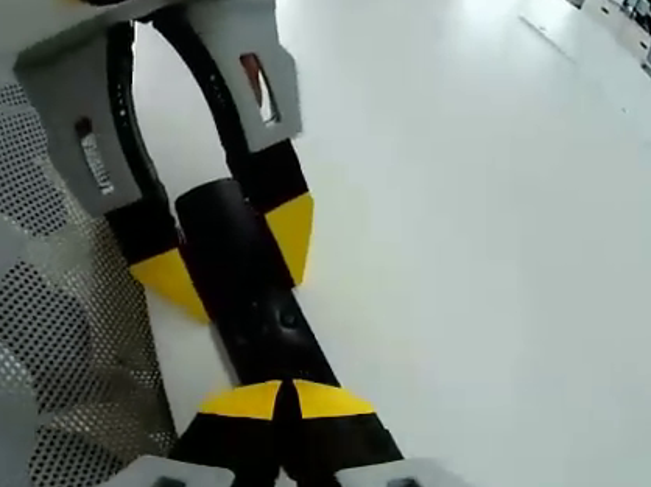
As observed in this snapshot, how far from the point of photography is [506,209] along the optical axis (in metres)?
0.192

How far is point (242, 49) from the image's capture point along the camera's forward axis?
0.094 metres

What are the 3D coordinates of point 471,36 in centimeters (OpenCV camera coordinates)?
(18.1, -24.0, 30.5)

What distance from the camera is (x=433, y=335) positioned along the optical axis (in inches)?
6.06

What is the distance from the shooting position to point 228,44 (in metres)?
0.091

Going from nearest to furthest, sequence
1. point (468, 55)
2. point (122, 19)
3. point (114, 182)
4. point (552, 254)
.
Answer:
1. point (122, 19)
2. point (114, 182)
3. point (552, 254)
4. point (468, 55)

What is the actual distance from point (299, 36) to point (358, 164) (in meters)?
0.166

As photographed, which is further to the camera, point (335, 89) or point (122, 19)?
point (335, 89)

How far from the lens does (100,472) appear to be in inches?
4.11

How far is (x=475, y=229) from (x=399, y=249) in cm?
5.3

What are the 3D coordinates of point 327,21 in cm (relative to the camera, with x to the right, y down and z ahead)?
(0.9, -23.0, 28.5)

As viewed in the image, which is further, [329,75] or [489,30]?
[489,30]

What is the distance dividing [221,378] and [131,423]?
5.5cm

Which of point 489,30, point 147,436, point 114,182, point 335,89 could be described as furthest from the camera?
point 489,30

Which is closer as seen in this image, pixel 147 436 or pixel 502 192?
pixel 147 436

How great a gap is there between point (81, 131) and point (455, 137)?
0.736 feet

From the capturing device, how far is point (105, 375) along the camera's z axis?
12.7 centimetres

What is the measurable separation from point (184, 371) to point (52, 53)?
0.140 meters

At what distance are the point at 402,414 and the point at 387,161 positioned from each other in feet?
0.479

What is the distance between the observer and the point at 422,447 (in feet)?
0.422

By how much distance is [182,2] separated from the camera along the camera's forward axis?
0.246 ft

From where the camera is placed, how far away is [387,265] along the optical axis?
16.9cm

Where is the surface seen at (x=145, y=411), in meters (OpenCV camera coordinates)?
(-0.084, 0.083, 0.126)
